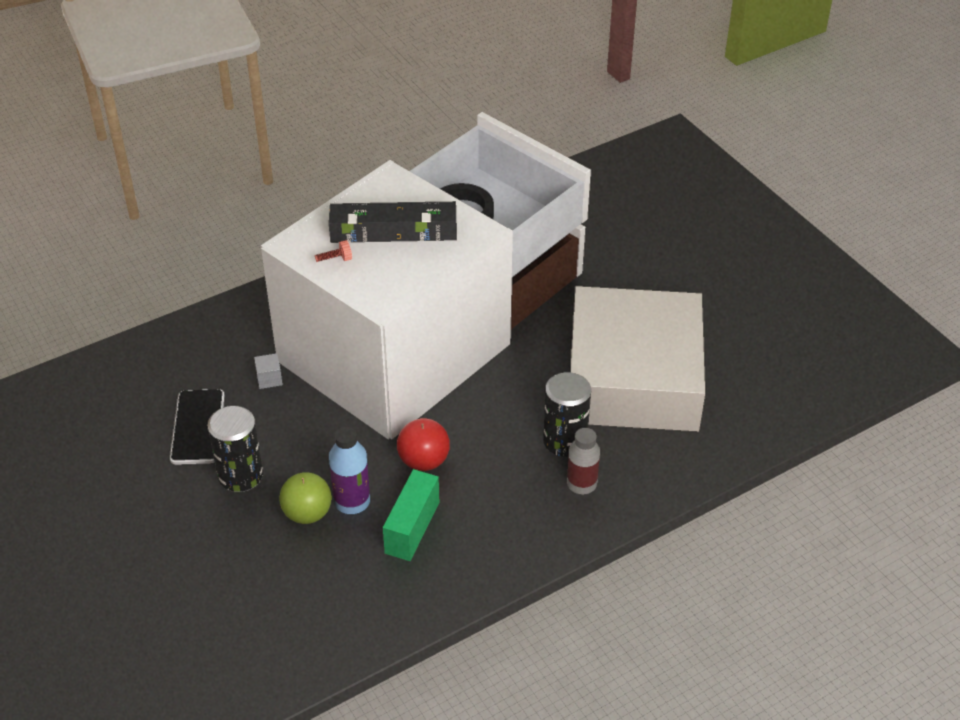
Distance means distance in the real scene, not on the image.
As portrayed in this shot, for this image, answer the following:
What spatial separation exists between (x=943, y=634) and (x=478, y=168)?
1.44m

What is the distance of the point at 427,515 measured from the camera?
206.2cm

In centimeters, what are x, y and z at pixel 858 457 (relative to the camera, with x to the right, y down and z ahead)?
(87.5, 22.5, 335.9)

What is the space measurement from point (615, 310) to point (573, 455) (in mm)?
298

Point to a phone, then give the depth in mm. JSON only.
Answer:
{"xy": [194, 426], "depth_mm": 2199}

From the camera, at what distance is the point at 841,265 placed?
8.091ft

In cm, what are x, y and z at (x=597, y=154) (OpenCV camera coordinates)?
(21.7, -37.9, 267.8)

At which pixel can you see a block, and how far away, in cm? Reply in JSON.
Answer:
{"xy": [411, 515], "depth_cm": 201.7}

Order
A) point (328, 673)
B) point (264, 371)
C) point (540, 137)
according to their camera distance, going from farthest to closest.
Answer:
1. point (540, 137)
2. point (264, 371)
3. point (328, 673)

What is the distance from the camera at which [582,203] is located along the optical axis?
2321 millimetres

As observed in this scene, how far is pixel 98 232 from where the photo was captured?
3907 millimetres

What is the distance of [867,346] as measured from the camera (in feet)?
7.65

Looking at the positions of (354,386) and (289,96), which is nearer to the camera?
(354,386)

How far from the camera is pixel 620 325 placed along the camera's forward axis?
88.26 inches

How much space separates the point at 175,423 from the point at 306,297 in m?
0.29

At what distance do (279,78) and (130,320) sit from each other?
42.76 inches

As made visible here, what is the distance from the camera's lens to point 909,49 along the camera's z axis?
4515mm

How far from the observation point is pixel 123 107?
4300 mm

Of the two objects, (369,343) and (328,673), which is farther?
(369,343)
